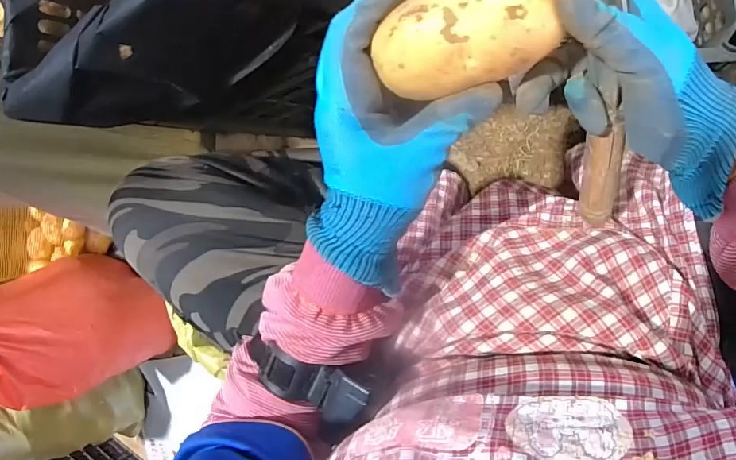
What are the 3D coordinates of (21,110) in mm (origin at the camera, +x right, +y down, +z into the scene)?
(-313, -88, 347)

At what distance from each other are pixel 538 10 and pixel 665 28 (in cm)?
7.5

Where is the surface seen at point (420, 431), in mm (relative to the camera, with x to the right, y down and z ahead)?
(25, 104, 235)

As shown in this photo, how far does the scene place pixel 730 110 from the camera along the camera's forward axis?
0.206 meters

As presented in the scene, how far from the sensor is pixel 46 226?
887 millimetres

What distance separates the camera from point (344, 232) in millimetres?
294

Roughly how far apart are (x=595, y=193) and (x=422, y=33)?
172 mm

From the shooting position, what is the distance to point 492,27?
211mm

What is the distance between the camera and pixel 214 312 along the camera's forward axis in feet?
1.520

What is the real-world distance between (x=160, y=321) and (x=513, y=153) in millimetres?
828

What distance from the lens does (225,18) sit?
37.1 cm

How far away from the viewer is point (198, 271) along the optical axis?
454 millimetres

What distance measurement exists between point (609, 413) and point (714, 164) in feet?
0.485

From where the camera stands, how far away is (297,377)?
0.336m

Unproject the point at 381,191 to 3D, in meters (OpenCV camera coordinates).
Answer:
(0.007, -0.022, 0.273)

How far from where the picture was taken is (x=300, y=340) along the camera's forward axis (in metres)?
0.326
